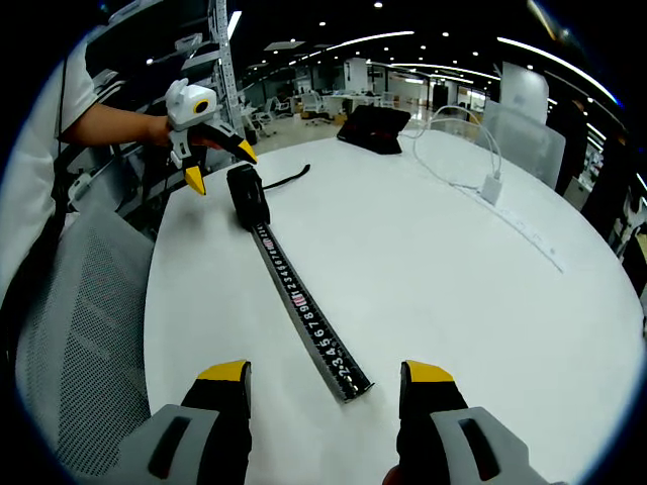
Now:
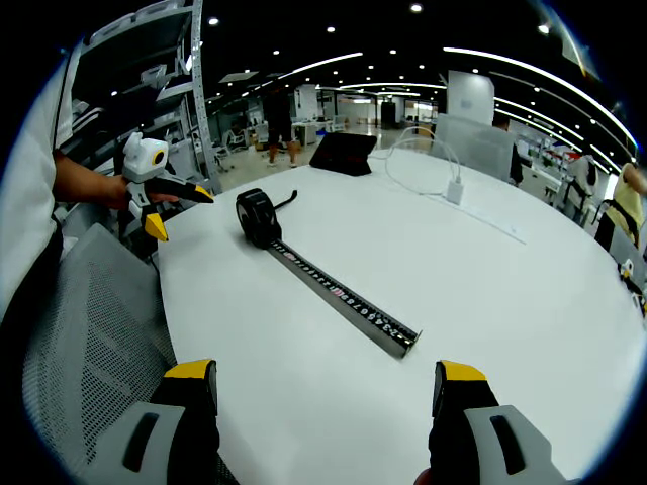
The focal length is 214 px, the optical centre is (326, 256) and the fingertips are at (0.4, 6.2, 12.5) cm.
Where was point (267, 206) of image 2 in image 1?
[256, 183]
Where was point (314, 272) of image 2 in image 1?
[285, 268]
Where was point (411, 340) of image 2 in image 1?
[362, 387]
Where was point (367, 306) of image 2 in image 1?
[325, 327]
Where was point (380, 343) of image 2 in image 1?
[326, 377]
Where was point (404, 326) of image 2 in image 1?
[358, 368]
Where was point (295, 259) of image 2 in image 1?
[272, 248]
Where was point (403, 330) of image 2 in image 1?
[356, 371]
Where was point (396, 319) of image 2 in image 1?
[351, 356]
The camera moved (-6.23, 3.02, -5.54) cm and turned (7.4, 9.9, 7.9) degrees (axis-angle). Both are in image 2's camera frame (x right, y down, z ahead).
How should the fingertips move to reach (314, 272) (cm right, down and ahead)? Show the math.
In image 1: (285, 268)
Lens distortion: small
Corrected for the turn = (285, 268) rotated by (-7.4, -9.9, -7.9) degrees = (248, 306)
Disparity in x = 248 - 314 = -66 px
Pixels from centre = 248 - 326 = -78 px
Depth = (focal length * move right - pixels from centre * move ahead) / disparity = (214 * (-6.23) - (-78) * (-5.54)) / (-66) = (-1333.22 - 432.12) / (-66) = -1765.34 / (-66) = 26.7 cm
Right of the camera = (x - centre x) * depth / focal length = (314 - 326) * 26.7 / 214 = -1.5 cm
Down from the camera = (y - centre y) * depth / focal length = (272 - 256) * 26.7 / 214 = 2.0 cm
Offset = (right, down, depth) - fingertips = (-1.5, 2.0, 26.7) - (0.4, 6.2, 12.5) = (-1.9, -4.2, 14.2) cm
Between the fingers? no
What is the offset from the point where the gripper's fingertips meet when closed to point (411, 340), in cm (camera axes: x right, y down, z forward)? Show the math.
In image 1: (362, 387)
Lens distortion: too large to triangulate
Depth: about 17.6 cm
Right of the camera: about 7.9 cm
Down from the camera: about 7.7 cm
Offset = (right, down, depth) - fingertips = (7.9, 7.7, 17.6) - (0.4, 6.2, 12.5) = (7.5, 1.5, 5.1) cm
Between the fingers? no
